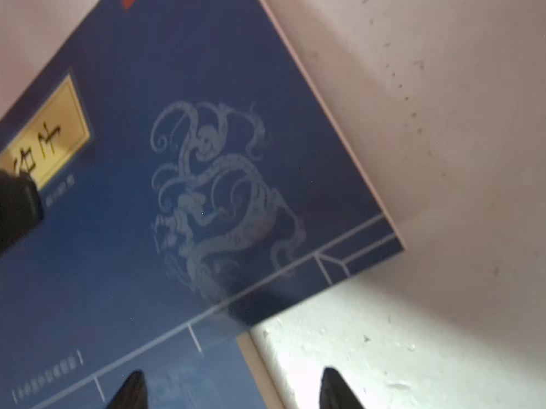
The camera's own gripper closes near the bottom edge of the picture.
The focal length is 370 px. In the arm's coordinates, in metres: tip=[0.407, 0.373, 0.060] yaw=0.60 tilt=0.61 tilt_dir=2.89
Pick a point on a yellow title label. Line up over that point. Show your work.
Yellow title label: at (53, 135)
Spot straight below the gripper: (291, 327)
Offset right in the picture ≈ -0.111 m
Offset up in the picture ≈ 0.068 m
Picture right, in the arm's axes = (cos(yaw), sin(yaw)) = (cos(0.60), sin(0.60)) = (0.825, 0.565)
Picture up, in the arm's axes = (-sin(yaw), cos(yaw)) = (-0.565, 0.825)
Move = offset right × picture right + offset up × picture up = -0.111 × (0.825, 0.565) + 0.068 × (-0.565, 0.825) = (-0.130, -0.007) m
Target = tip + move = (0.407, 0.373) + (-0.130, -0.007) = (0.277, 0.366) m
Length of the move = √((-0.130)² + (-0.007)²) = 0.130 m
Lined up before the move (within 0.02 m)? 0.130 ≥ 0.02, so no
